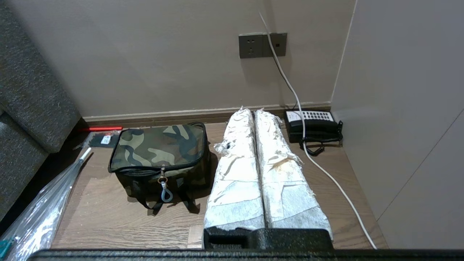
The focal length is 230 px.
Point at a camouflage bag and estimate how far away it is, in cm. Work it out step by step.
Position in the image: (160, 160)
Edges: (108, 170), (210, 167)
Span in pixels = √((210 − 108)² + (170 − 167)²) = 102 px
Real span ≈ 32.9 cm
Distance from the camera = focal length × real span / span in pixels = 230 × 32.9 / 102 = 74.2 cm
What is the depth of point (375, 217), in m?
0.745
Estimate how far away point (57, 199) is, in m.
0.859
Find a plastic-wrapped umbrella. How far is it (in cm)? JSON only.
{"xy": [28, 236], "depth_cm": 74.9}
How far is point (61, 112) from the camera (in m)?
0.940
